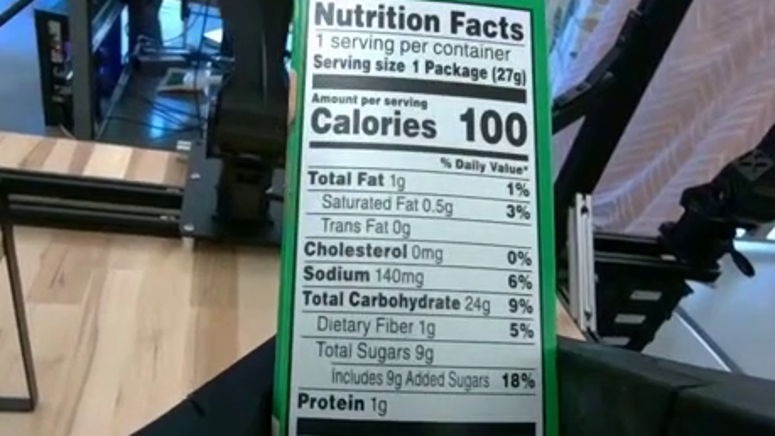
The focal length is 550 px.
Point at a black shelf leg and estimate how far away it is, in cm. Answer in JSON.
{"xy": [16, 289], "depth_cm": 31.3}
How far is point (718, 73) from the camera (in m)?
2.646
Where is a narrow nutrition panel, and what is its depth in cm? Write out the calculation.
Pixel: (419, 357)
Edges: (282, 255), (552, 255)
Size in the image = 552 − 282 = 270 px
True size ≈ 4.2 cm
Depth = focal length × true size ÷ size in the image = 550 × 4.2 ÷ 270 = 8.6 cm
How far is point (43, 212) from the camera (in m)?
0.537
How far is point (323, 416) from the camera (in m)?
0.077
